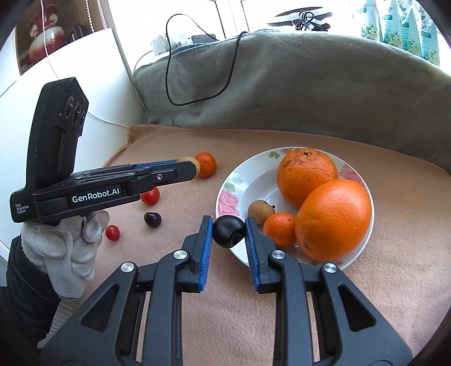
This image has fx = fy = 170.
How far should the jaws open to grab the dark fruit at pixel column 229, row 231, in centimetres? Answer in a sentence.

Measured across, the dark fruit at pixel column 229, row 231 comes to 2.2 cm.

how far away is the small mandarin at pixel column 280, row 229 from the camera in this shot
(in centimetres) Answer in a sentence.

The camera sees the small mandarin at pixel column 280, row 229 at a depth of 14.6 cm.

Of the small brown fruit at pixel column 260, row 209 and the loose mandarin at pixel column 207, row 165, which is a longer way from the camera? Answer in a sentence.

In this photo, of the small brown fruit at pixel column 260, row 209 and the loose mandarin at pixel column 207, row 165, the more distant one is the loose mandarin.

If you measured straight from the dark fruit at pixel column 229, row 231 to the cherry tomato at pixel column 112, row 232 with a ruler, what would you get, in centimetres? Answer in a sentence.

The vector from the dark fruit at pixel column 229, row 231 to the cherry tomato at pixel column 112, row 232 has a length of 20.9 cm.

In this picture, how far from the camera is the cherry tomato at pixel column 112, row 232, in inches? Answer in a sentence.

Measured from the camera, the cherry tomato at pixel column 112, row 232 is 8.4 in away.

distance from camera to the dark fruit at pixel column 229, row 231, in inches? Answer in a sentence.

Seen from the camera, the dark fruit at pixel column 229, row 231 lies at a depth of 4.2 in.

